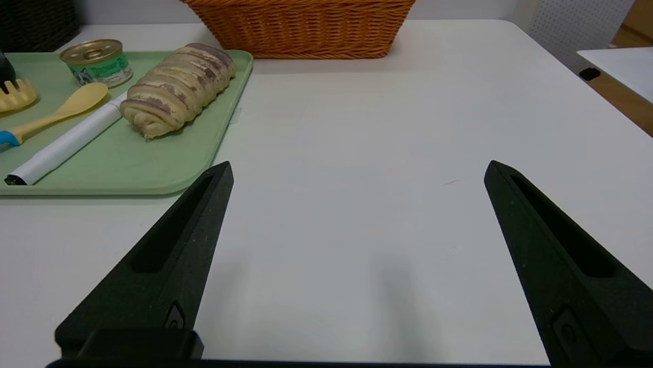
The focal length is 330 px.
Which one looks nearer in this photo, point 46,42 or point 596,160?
point 596,160

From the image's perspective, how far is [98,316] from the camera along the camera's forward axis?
0.066m

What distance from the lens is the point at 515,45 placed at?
19.56 inches

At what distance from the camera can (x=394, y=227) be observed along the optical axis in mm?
228

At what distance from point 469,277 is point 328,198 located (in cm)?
10.9

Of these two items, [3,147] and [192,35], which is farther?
[192,35]

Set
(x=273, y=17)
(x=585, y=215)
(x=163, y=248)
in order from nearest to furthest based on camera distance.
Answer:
(x=163, y=248) < (x=585, y=215) < (x=273, y=17)

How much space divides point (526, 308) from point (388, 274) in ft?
0.255

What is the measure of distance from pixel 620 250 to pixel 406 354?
0.532ft

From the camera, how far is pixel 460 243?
0.718 feet

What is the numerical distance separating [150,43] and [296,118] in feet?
1.092

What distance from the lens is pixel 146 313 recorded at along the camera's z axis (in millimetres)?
68

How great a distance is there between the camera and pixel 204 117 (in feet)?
1.085

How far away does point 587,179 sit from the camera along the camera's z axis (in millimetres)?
267

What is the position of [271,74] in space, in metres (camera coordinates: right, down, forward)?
(-0.073, -0.144, 0.420)

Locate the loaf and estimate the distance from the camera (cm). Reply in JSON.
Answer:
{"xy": [176, 89], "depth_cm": 30.9}

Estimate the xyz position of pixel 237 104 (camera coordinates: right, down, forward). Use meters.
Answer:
(-0.099, -0.091, 0.359)

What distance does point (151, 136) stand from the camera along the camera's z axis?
0.298m
